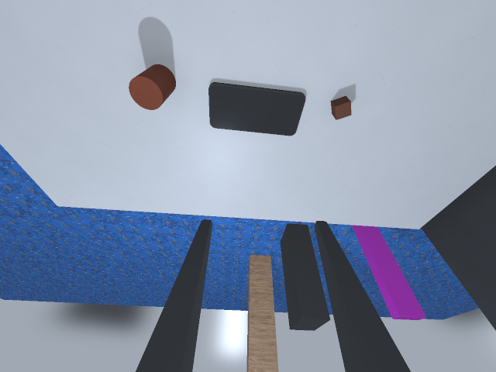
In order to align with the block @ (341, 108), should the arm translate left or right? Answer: right
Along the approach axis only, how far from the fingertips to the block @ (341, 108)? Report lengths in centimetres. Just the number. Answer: 21.4
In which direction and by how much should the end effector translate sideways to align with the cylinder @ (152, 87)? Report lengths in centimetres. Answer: 13.3 left
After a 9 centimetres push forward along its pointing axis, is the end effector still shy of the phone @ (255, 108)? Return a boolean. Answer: True
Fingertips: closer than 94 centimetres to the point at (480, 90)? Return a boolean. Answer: True
